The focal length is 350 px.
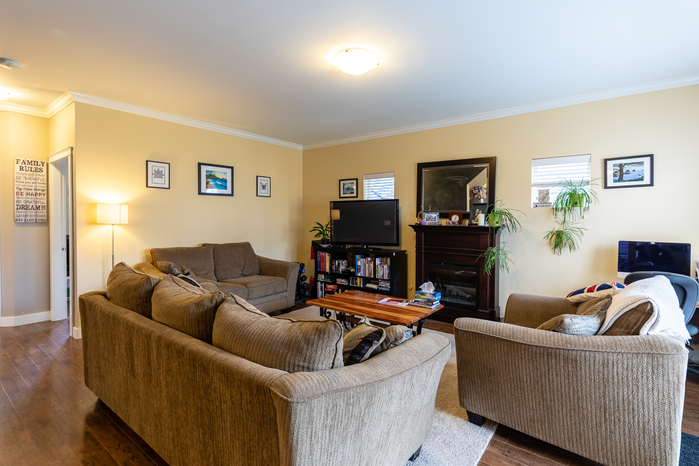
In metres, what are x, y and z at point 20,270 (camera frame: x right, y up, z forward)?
(-3.85, -0.44, 4.11)

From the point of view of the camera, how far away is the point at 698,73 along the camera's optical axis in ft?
10.2

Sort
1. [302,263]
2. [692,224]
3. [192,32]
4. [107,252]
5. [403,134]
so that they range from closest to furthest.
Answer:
1. [192,32]
2. [692,224]
3. [107,252]
4. [403,134]
5. [302,263]

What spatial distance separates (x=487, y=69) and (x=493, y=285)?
2348 mm

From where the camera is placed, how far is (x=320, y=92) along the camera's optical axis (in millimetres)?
3586

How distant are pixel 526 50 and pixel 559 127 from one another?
4.95 ft

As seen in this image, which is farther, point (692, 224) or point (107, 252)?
point (107, 252)

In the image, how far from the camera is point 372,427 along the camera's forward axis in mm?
1290

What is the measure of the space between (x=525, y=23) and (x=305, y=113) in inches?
102

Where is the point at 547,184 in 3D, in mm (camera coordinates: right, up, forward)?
(2225, 552, 3959)

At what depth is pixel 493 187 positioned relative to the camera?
14.0 feet

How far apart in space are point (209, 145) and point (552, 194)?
4.35 metres

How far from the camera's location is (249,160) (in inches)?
210

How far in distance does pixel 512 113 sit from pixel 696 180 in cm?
181

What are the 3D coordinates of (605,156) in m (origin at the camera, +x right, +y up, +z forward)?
(2.63, 0.79, 3.61)

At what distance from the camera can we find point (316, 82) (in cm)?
332

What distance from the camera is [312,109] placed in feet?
13.6

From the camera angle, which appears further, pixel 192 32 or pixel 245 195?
pixel 245 195

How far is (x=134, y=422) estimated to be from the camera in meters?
1.90

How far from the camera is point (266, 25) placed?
2363mm

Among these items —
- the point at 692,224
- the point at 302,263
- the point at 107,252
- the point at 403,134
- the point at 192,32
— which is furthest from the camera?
the point at 302,263

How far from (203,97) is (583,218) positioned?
423 cm
